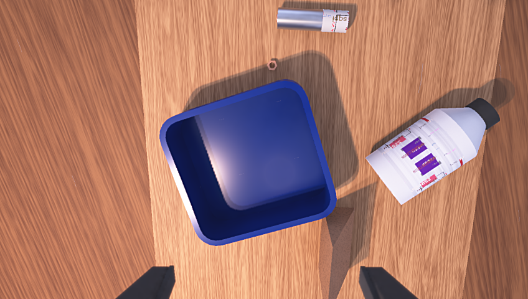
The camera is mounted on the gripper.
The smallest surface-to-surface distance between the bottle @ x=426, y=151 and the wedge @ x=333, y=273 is 0.044m.
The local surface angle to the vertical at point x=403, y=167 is 67°.
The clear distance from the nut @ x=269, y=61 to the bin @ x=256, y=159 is 0.012m.
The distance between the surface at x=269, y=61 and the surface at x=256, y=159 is 0.109m.
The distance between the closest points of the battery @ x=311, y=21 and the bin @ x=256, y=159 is 0.050m.
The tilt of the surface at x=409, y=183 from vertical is 81°.
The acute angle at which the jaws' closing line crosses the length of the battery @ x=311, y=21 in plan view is 4°.
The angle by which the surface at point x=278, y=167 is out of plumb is 90°.
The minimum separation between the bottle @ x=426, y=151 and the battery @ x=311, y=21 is 0.116m.
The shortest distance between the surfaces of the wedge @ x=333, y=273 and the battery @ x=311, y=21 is 0.193m.
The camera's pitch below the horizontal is 76°.
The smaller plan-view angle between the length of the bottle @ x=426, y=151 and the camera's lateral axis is 38°.
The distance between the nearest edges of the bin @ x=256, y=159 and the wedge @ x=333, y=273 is 0.010m.
